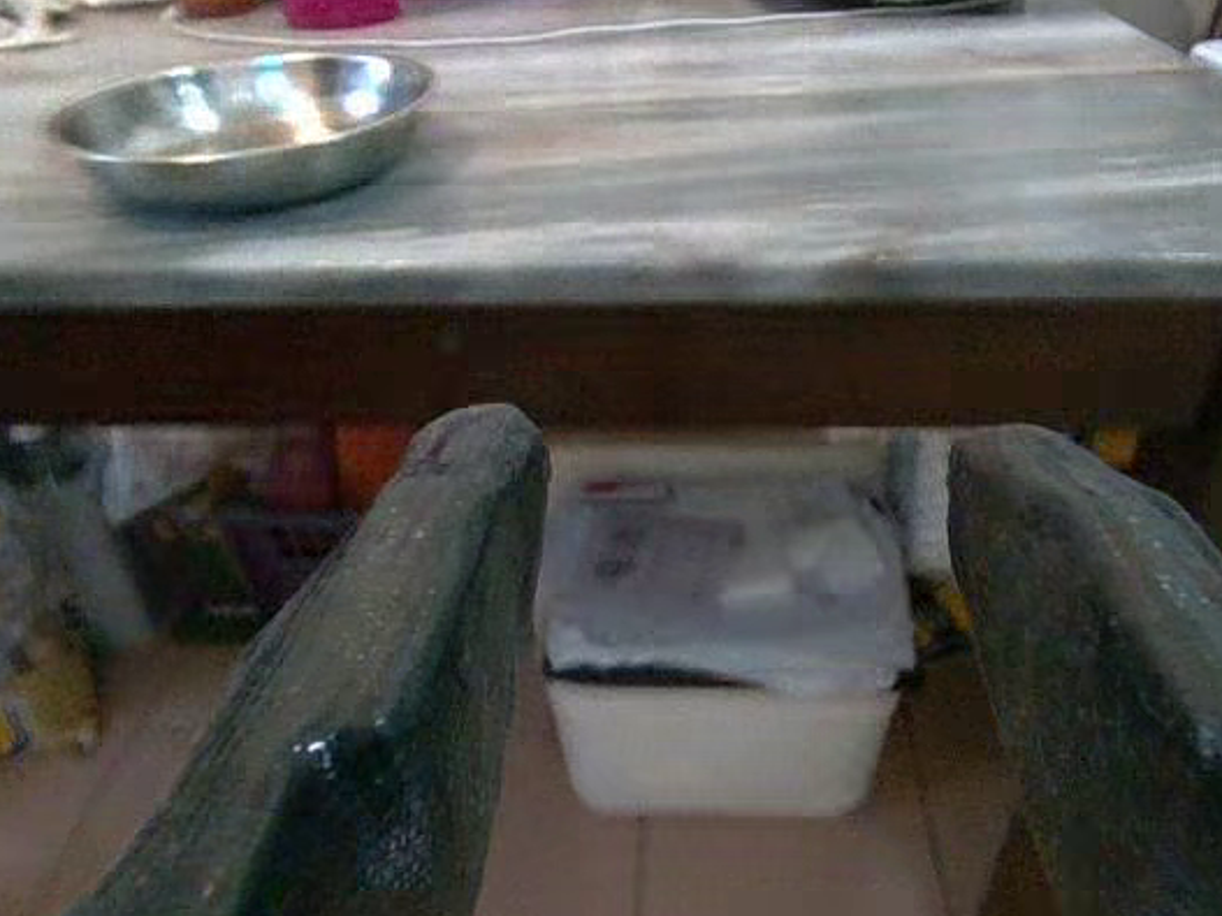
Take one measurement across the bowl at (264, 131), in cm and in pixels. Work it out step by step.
Actual size ≈ 12.6 cm
Endpoints: (80, 161), (419, 107)
Size in the image = sqrt((419 - 80)^2 + (161 - 107)^2) = 343 px
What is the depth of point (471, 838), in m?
0.072
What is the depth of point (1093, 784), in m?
0.070
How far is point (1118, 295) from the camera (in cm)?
32.0
